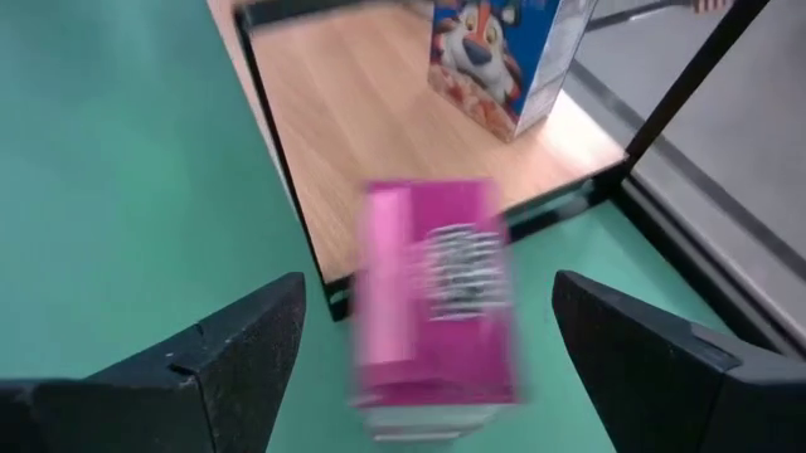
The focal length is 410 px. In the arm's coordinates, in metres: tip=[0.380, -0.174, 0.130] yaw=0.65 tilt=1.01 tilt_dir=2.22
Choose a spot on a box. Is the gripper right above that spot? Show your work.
Box: at (433, 290)
Spot straight below the gripper: (442, 300)
Gap right in the image ~ -0.003 m
Gap up in the image ~ 0.003 m
Image right, in the arm's axes = (cos(yaw), sin(yaw)) = (cos(0.65), sin(0.65)) = (0.796, 0.605)
Image up, in the arm's axes = (-sin(yaw), cos(yaw)) = (-0.605, 0.796)
Move = gap right * image right + gap up * image up = -0.003 * (0.796, 0.605) + 0.003 * (-0.605, 0.796) = (-0.004, 0.001) m
New position = tip + move = (0.380, -0.174) + (-0.004, 0.001) = (0.376, -0.173) m
Distance to move = sqrt((-0.004)**2 + 0.001**2) = 0.004 m
Lined up (within 0.02 m)? 0.004 < 0.02, so yes
